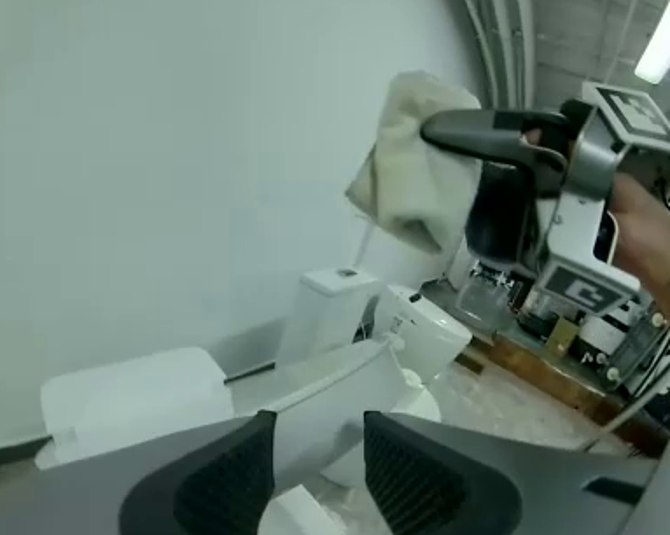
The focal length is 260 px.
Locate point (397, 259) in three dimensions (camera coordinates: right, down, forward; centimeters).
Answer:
(50.5, -6.6, 210.6)

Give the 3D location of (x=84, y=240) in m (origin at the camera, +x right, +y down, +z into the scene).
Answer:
(-0.582, -0.077, 0.470)

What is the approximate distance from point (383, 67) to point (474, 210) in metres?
1.236

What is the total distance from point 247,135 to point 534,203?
76.9 cm

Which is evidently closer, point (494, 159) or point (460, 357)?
point (494, 159)

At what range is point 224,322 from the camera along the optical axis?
0.935m

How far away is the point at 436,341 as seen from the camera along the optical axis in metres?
1.539

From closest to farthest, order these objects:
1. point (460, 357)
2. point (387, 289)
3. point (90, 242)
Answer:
point (90, 242) → point (387, 289) → point (460, 357)

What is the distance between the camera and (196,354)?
0.593 m

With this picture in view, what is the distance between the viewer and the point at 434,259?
10.154 feet

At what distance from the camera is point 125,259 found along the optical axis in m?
0.568

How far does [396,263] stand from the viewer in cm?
209.8

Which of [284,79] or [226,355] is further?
[226,355]

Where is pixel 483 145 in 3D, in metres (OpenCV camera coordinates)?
(0.105, -0.086, 0.168)

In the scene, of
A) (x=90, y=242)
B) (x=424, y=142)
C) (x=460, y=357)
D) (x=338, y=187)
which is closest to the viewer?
(x=424, y=142)

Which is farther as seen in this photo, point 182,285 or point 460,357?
point 460,357

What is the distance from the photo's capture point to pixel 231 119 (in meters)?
0.668

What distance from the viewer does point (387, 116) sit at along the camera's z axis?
0.204 m

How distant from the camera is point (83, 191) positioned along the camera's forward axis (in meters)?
0.435

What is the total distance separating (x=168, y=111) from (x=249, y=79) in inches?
10.00

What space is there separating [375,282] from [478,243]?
2.663 feet

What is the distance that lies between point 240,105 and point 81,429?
84.8 cm

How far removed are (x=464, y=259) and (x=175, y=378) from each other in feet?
12.592
